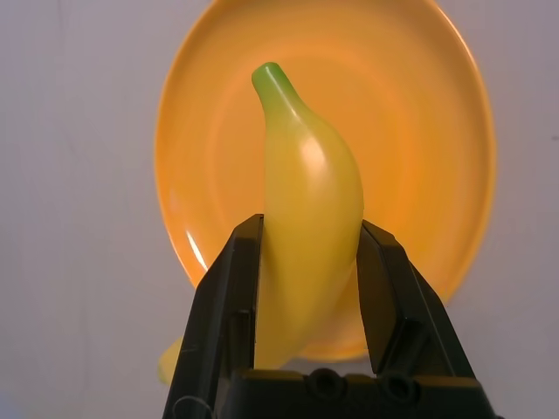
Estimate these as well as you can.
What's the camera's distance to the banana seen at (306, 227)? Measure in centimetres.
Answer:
I'd estimate 10.9 cm.
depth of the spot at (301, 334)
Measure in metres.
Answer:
It's about 0.125 m away.
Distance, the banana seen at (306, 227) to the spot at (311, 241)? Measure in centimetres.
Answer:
0.5 cm
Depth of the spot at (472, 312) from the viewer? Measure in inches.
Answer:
Close to 5.6 in.
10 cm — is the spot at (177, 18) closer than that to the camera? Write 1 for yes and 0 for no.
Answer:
0
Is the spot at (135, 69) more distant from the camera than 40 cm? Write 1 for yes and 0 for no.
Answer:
0
